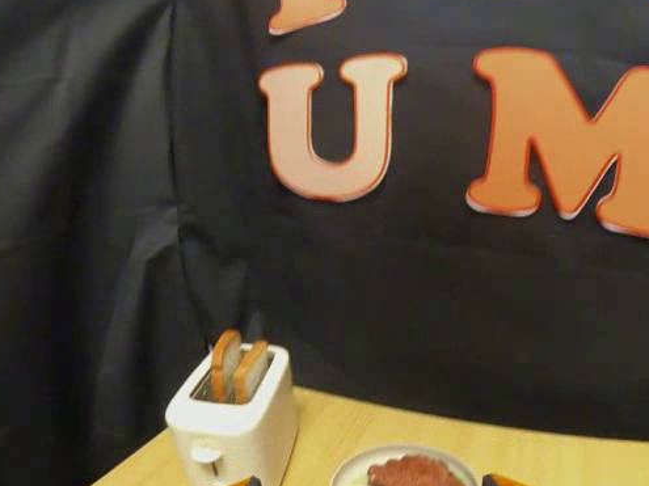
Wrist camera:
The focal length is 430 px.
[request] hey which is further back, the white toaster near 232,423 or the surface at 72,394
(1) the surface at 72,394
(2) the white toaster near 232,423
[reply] (1) the surface at 72,394
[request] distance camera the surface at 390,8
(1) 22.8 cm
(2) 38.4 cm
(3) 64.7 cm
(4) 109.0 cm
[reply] (3) 64.7 cm
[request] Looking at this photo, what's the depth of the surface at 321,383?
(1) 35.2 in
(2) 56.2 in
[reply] (1) 35.2 in
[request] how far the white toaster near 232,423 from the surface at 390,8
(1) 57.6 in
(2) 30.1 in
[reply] (2) 30.1 in
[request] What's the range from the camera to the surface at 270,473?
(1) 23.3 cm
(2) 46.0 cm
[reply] (2) 46.0 cm
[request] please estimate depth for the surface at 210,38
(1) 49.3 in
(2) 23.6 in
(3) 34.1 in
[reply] (3) 34.1 in
